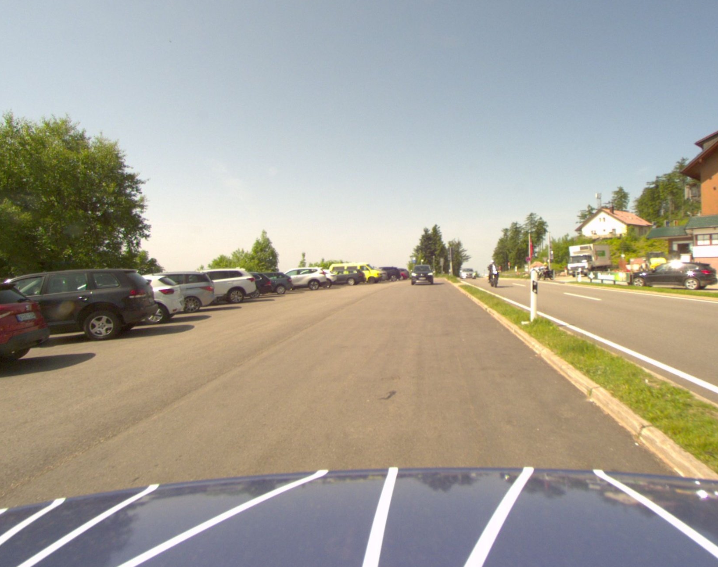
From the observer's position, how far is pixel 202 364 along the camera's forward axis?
7439 mm

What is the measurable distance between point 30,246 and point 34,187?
3275 mm

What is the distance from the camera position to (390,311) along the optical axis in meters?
13.9

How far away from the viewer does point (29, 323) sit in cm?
763

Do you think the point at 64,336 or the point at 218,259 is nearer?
the point at 64,336

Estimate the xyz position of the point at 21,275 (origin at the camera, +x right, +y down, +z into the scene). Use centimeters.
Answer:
(-1201, -32, 1555)

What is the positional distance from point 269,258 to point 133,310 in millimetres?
25271

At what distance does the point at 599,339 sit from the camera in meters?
7.86

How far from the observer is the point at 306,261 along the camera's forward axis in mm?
46586

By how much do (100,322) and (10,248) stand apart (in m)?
8.53

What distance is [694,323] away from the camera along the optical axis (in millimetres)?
9414

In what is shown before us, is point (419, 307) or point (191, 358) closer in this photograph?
point (191, 358)

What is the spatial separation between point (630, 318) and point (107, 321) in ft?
43.7

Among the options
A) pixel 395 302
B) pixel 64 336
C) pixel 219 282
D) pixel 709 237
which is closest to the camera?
pixel 64 336

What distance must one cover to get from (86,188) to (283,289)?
10869 millimetres

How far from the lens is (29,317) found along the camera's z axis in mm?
7667

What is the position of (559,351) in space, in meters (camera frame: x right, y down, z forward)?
(3.28, 1.10, 6.25)

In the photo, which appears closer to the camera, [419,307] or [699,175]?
[419,307]

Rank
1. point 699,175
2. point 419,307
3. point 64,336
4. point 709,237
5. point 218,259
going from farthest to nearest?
point 699,175 → point 709,237 → point 218,259 → point 419,307 → point 64,336

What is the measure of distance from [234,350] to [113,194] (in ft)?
48.1

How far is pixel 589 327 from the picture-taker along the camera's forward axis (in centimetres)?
927

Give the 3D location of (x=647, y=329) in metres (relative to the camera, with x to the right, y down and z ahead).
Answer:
(6.69, 1.07, 8.67)

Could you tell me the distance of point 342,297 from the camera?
21008 millimetres
